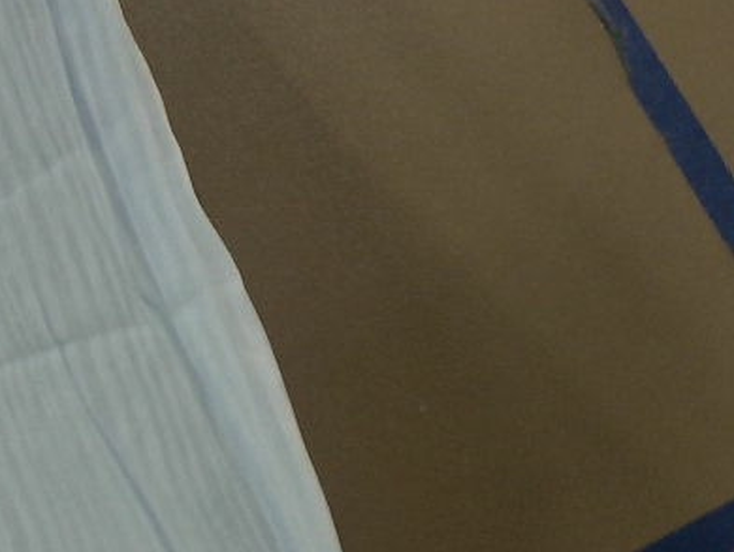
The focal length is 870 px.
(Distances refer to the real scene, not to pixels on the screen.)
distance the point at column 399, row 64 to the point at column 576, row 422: 0.099m
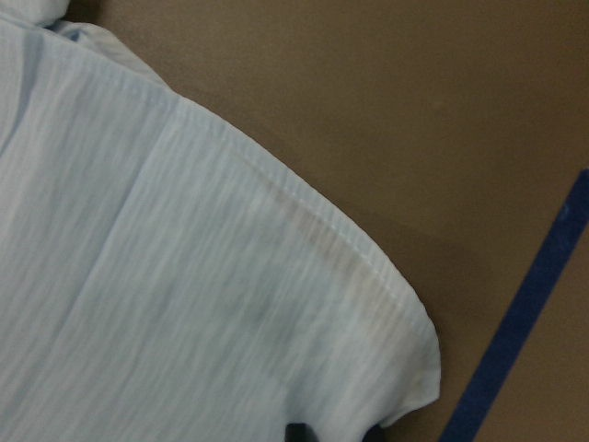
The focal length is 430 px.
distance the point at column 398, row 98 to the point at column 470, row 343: 0.093m
